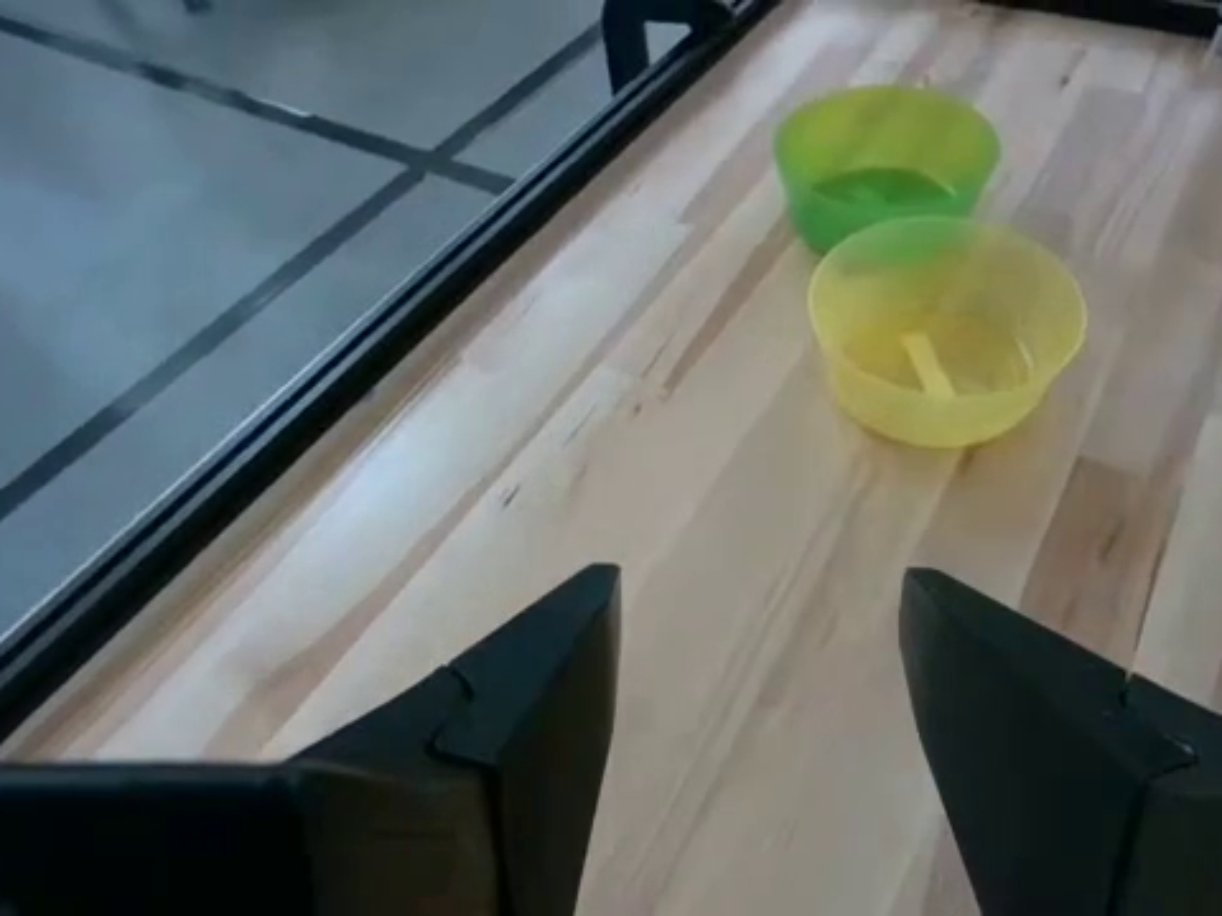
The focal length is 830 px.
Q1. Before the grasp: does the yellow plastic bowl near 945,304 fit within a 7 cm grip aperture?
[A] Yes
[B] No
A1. B

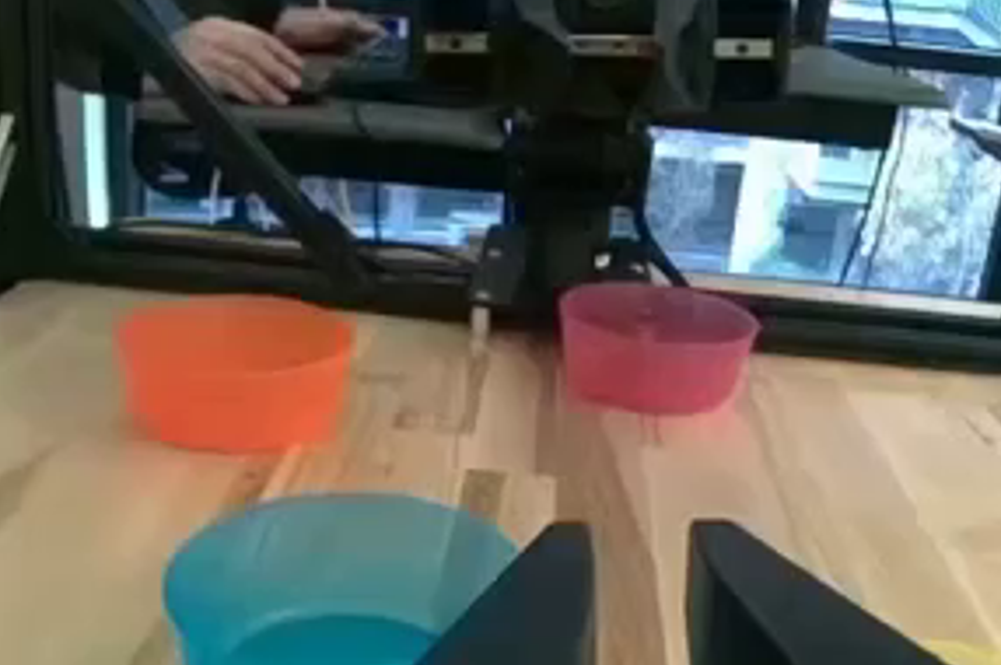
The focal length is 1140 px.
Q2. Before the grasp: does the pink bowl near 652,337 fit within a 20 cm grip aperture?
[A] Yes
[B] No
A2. A

